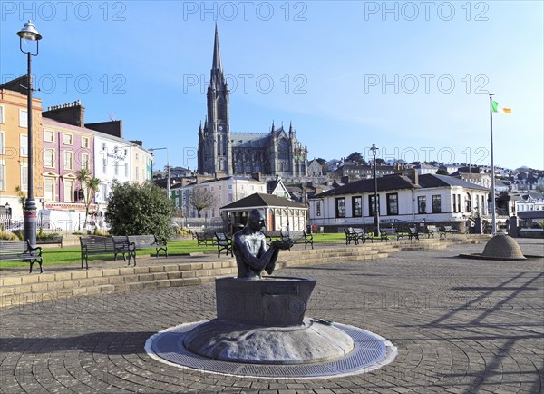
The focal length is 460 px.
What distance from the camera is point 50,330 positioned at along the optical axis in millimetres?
7422

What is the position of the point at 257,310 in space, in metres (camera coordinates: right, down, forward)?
(-0.19, 1.51, 6.16)

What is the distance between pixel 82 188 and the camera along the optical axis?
161ft

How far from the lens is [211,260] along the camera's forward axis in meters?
16.7

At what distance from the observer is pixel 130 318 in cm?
845

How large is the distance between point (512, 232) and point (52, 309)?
45347 mm

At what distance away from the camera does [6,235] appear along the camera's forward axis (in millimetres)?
26094

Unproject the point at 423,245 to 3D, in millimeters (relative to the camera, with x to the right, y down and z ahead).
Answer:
(9522, 3041, 28797)

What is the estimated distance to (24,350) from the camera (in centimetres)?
623

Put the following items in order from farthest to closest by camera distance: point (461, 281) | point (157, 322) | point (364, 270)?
point (364, 270)
point (461, 281)
point (157, 322)

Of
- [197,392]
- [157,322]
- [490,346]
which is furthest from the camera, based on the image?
[157,322]

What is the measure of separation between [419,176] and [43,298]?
49344 mm

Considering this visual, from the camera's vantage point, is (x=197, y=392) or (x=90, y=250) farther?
(x=90, y=250)

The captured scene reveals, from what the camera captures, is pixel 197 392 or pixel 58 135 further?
pixel 58 135

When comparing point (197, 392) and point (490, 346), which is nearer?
point (197, 392)

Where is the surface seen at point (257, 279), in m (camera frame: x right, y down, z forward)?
(-0.20, 1.14, 6.39)

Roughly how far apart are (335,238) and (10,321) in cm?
2779

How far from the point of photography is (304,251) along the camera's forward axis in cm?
1986

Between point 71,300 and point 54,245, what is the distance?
17.4 metres

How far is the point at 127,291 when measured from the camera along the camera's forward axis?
11914mm

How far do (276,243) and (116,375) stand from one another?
8.26ft

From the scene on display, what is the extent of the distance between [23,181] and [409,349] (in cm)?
4209

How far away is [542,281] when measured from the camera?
1344cm
